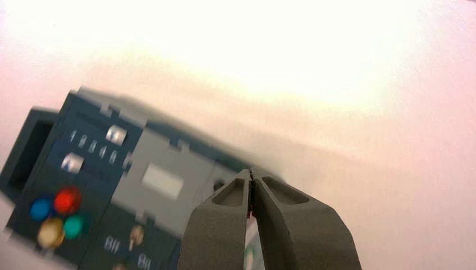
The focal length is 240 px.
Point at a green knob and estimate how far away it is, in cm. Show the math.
Position in the image: (74, 222)
Endpoints: (73, 216), (73, 238)
Apparent size = 238 - 216 = 22 px
True size ≈ 2.8 cm
Distance from the camera = focal length * true size / apparent size = 240 * 2.8 / 22 = 30.5 cm
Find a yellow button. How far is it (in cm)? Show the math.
Position in the image: (50, 233)
Endpoints: (51, 218), (51, 248)
Apparent size = 248 - 218 = 30 px
True size ≈ 3.6 cm
Distance from the camera = focal length * true size / apparent size = 240 * 3.6 / 30 = 28.8 cm
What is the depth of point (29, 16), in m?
0.414
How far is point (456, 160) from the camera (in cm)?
38.0
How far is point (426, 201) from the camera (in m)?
0.380
